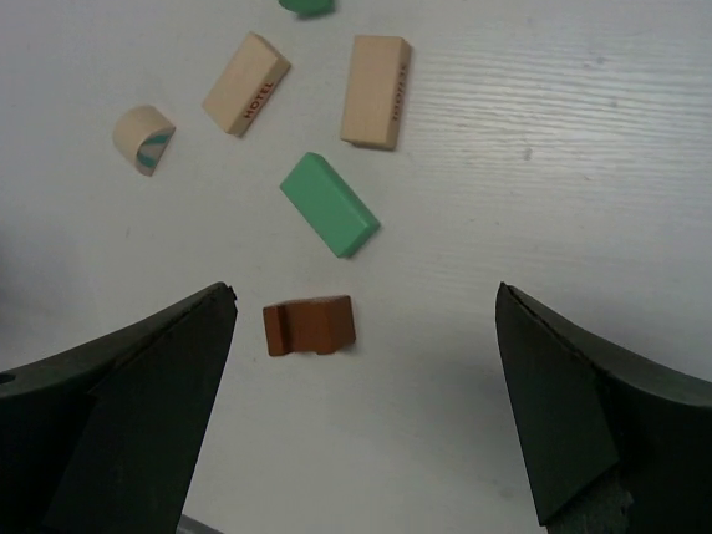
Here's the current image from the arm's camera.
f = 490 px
Treating the picture as a map oriented with north at the top, which is further south: the mint green block at column 316, row 191 or the brown block at column 316, row 325?
Options: the mint green block | the brown block
the brown block
To get closer to the pale tan block at column 255, row 70, which way should the gripper slide sideways in the camera's view, left or right?
Options: right | left
left
Suppose the image is mirrored top-to-bottom; is the brown block at column 316, row 325 then positioned lower in it than the pale tan block at column 255, row 70?
Options: yes | no
no
